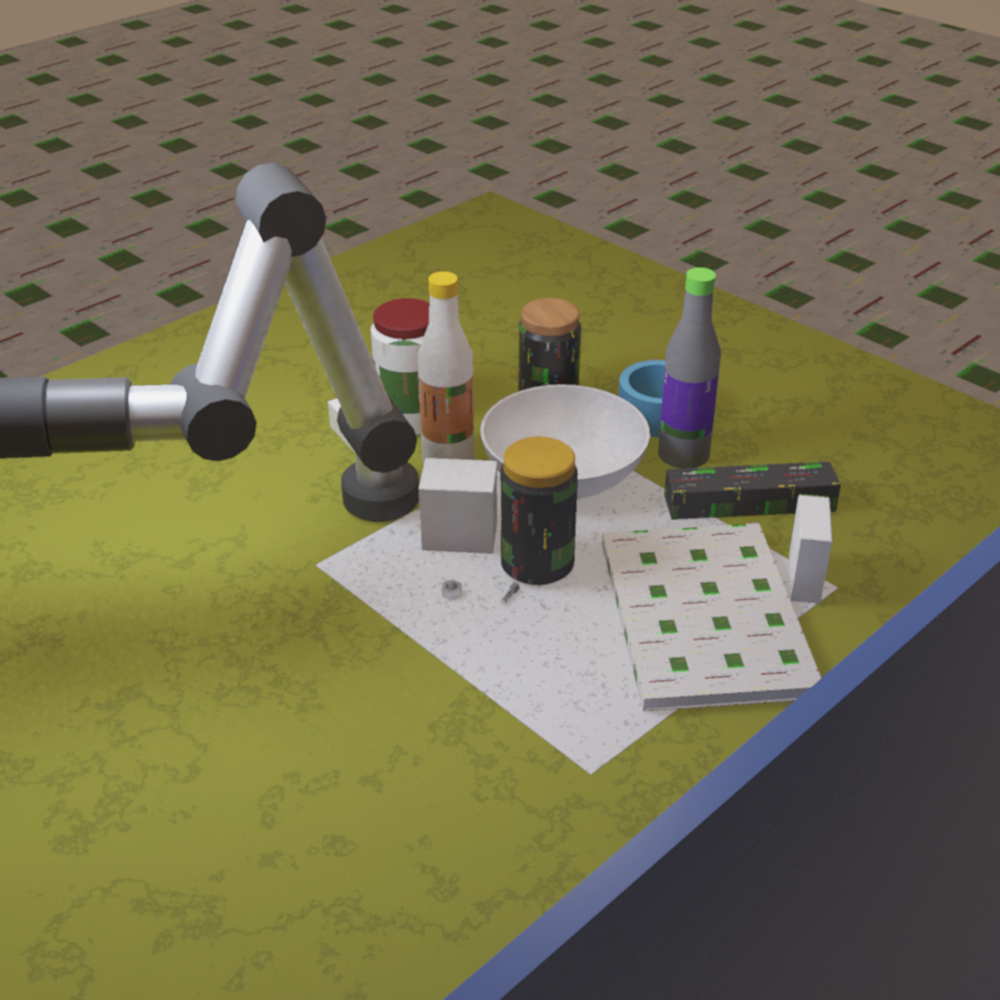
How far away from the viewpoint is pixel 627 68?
5.336 m

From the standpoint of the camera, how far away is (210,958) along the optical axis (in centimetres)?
105.3

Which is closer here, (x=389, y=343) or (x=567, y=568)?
(x=567, y=568)

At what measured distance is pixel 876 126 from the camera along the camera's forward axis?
486.1 centimetres

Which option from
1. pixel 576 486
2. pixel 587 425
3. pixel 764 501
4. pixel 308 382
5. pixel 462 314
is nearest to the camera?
pixel 576 486

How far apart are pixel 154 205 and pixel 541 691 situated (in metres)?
3.447

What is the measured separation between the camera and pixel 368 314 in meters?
1.858

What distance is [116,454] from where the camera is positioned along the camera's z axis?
5.229 ft

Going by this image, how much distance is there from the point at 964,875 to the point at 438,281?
0.793 meters

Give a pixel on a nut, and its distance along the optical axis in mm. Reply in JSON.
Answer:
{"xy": [451, 589], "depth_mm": 1399}

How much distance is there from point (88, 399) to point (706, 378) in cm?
65.7

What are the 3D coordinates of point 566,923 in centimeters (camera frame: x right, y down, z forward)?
(3.5, 22.5, 73.1)

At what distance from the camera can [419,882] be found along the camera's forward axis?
1.110 meters

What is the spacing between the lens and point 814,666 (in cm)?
128.6

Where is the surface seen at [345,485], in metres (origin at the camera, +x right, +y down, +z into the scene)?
(-0.167, -0.016, 1.486)

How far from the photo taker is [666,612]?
134.7 cm

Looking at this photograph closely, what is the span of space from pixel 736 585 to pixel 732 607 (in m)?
0.034

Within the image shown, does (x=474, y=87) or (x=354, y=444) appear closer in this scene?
(x=354, y=444)
